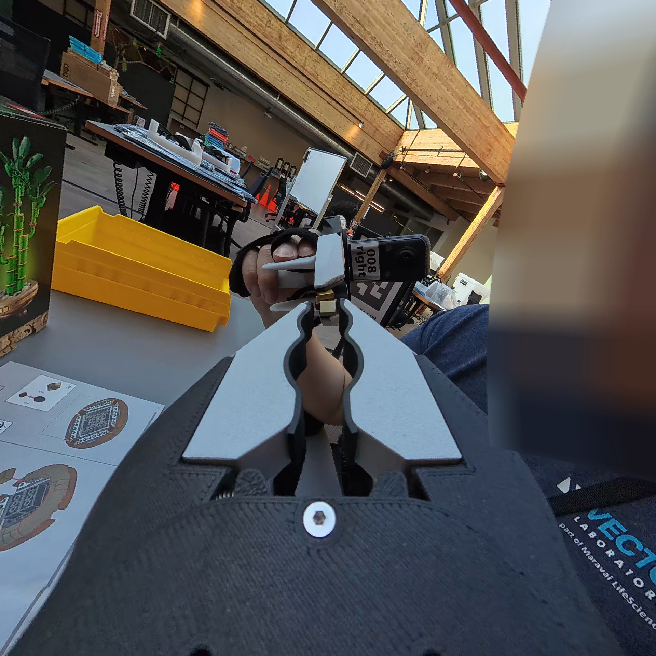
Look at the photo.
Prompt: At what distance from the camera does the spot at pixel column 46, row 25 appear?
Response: 486.2 cm.

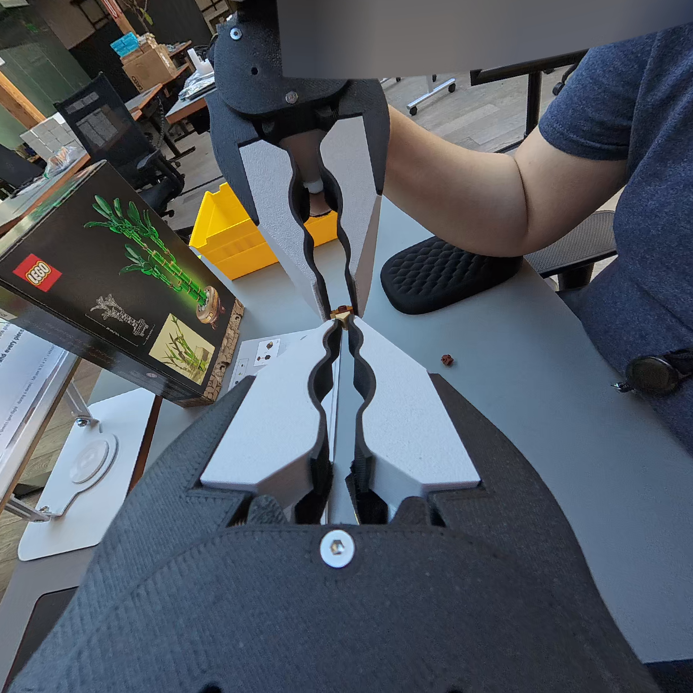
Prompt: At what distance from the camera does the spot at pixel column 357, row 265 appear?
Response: 15.1 cm.

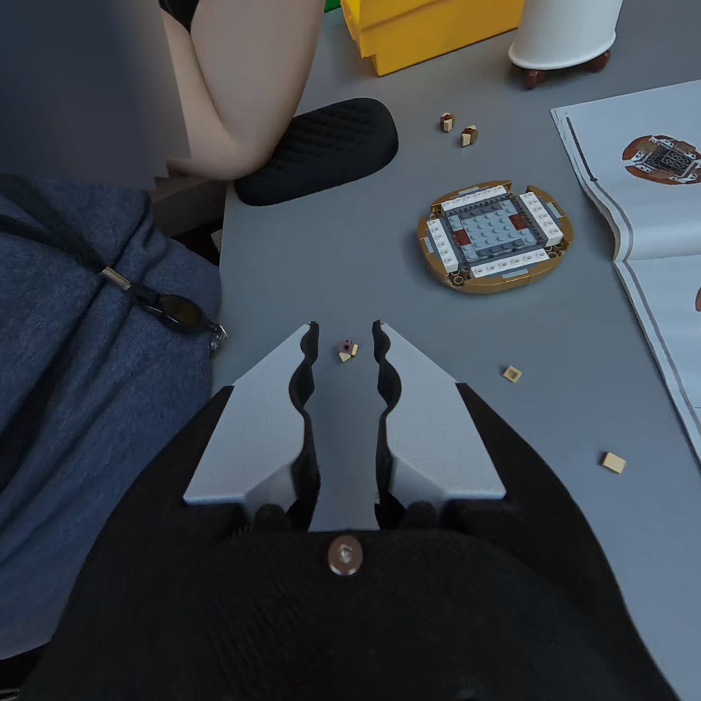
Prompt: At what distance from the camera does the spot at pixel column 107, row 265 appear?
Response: 17.0 cm.

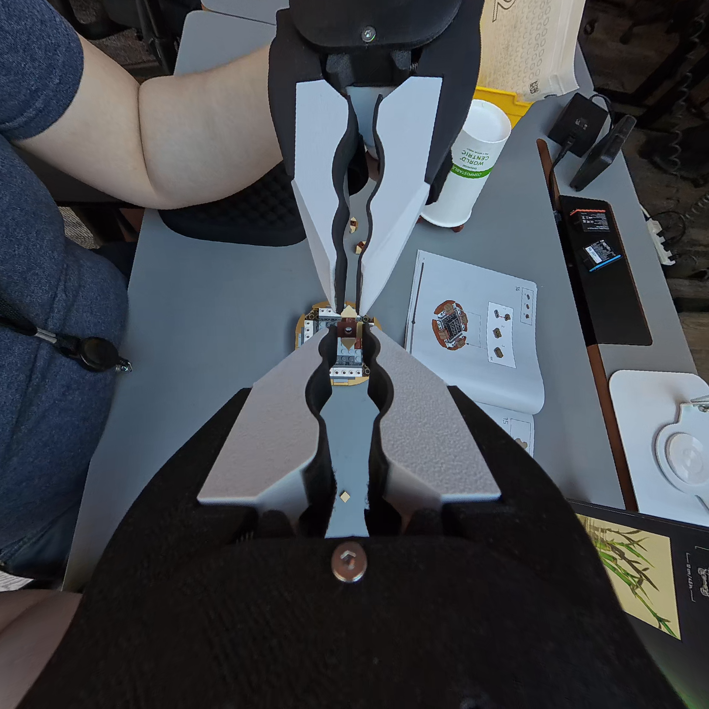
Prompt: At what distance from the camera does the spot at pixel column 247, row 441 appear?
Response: 7.7 cm.

